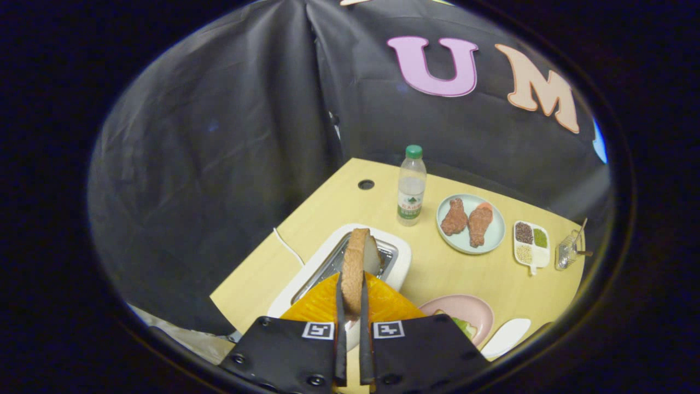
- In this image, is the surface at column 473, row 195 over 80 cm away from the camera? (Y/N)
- N
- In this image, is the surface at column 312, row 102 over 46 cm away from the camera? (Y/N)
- Y
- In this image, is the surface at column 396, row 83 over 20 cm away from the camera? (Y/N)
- Y
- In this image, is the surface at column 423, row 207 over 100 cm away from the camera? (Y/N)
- N
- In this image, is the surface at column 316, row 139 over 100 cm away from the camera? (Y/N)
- N
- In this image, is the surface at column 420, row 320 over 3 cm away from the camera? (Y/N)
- Y
